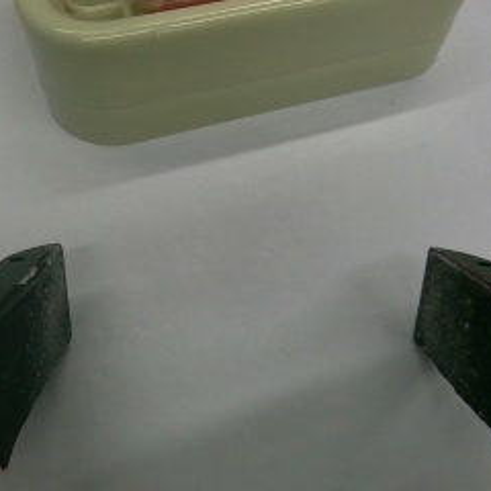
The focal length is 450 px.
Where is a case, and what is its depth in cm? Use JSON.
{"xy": [238, 62], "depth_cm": 10.9}
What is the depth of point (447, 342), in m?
0.08
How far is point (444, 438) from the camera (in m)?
0.09
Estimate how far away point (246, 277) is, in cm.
10.7
